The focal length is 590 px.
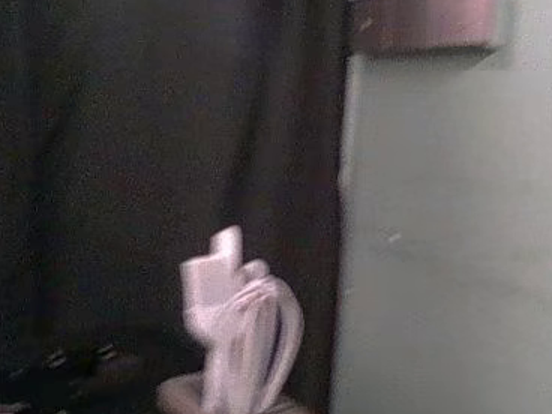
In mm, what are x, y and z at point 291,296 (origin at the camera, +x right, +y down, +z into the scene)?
(29, 155, 1018)

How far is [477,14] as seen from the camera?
0.77 m

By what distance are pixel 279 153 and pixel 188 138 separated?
5.96 inches

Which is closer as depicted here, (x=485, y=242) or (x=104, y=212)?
(x=485, y=242)

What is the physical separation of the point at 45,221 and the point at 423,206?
0.55m

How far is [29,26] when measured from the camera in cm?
82.0

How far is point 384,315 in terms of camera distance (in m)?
0.96

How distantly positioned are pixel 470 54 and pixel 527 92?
0.351 ft

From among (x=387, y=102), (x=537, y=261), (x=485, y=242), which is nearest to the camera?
(x=537, y=261)

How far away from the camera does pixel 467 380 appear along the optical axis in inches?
33.09

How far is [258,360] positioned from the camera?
1.228 ft

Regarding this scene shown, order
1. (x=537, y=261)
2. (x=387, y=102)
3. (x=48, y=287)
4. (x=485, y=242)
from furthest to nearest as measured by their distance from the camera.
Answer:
(x=387, y=102) → (x=48, y=287) → (x=485, y=242) → (x=537, y=261)

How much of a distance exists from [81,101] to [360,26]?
0.43 meters

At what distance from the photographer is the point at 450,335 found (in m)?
0.86

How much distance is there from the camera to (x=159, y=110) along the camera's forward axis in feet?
2.98

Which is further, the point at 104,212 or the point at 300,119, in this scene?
the point at 300,119

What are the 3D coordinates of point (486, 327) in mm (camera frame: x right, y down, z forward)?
(302, 173, 814)

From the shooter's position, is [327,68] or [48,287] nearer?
[48,287]

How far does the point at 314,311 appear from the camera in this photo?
3.299 feet

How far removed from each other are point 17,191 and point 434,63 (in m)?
0.62

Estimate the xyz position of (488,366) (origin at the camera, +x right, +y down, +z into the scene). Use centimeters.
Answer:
(30.5, 23.0, 81.3)

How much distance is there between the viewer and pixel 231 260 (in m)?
0.39

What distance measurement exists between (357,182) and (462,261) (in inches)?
9.52
